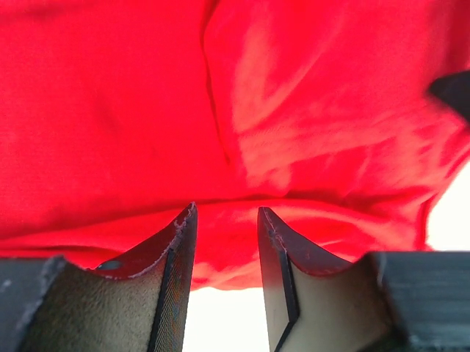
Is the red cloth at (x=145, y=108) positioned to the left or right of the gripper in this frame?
Left
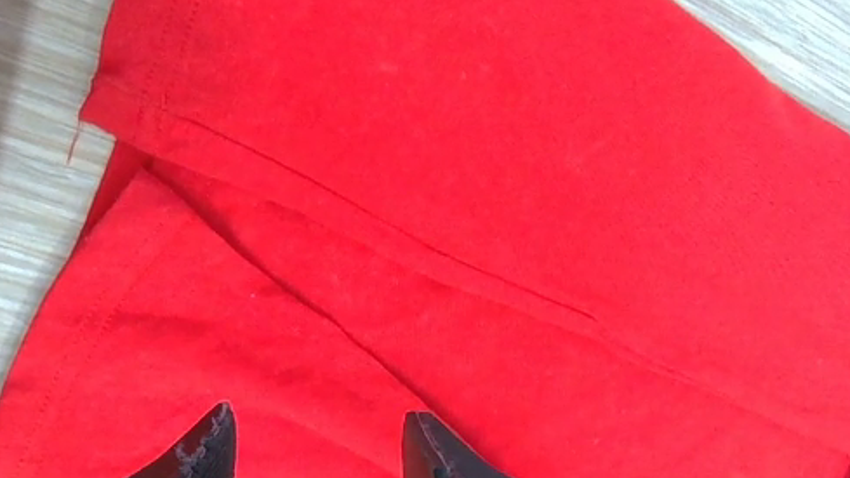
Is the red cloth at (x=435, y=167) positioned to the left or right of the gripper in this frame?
Right
